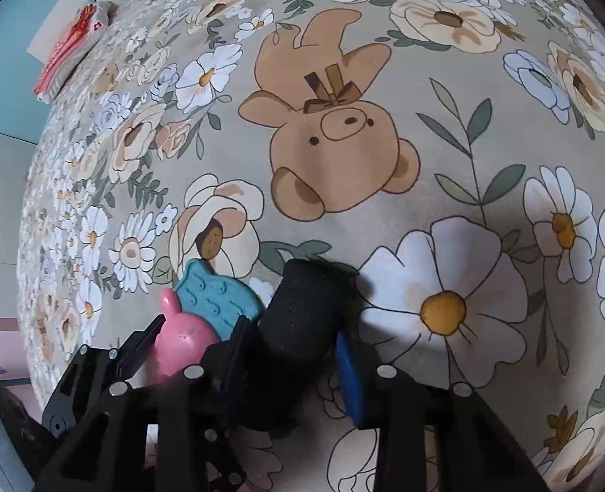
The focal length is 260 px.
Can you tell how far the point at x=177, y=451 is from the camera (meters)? Close to 0.041 m.
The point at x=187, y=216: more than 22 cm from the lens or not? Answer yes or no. no
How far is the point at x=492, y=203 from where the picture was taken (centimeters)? Close to 8.8 cm.
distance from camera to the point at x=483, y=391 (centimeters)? I'd estimate 7.6 cm.
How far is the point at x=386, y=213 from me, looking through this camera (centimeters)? About 10.6 cm from the camera.
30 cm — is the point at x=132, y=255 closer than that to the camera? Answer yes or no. yes
